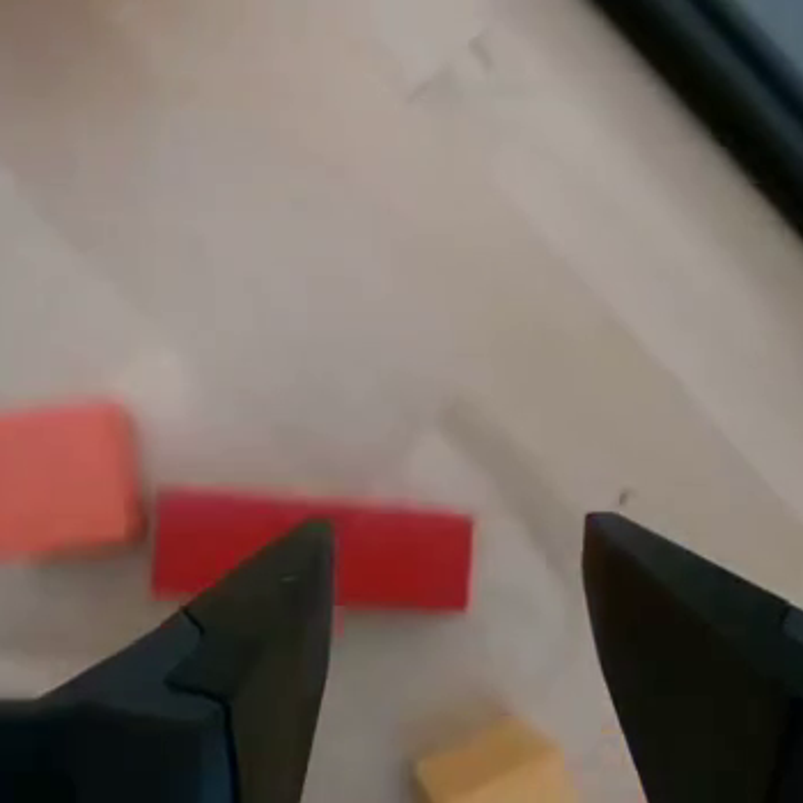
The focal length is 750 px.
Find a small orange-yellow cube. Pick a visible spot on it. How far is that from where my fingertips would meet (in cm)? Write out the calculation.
Where the fingertips would meet: at (456, 545), depth ~ 10.9 cm
Small orange-yellow cube: at (496, 781), depth ~ 16.9 cm
Ahead = object depth - fingertip depth = 16.9 - 10.9 = 6.0 cm
Right of the fingertips ~ 1.5 cm
Down from the fingertips ~ 6.4 cm
Distance = sqrt(ahead**2 + right**2 + down**2) = sqrt(6.0**2 + 1.5**2 + 6.4**2) = 8.9 cm
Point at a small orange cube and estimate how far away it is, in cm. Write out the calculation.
Pixel: (51, 455)
Opposite edges: (46, 407), (61, 555)
Span in the image = sqrt((61 - 46)**2 + (555 - 407)**2) = 149 px
Real span ~ 3.1 cm
Distance from the camera = focal length * real span / span in the image = 750 * 3.1 / 149 = 15.6 cm
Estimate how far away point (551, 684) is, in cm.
20.0
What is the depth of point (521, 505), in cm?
20.4
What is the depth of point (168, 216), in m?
0.193
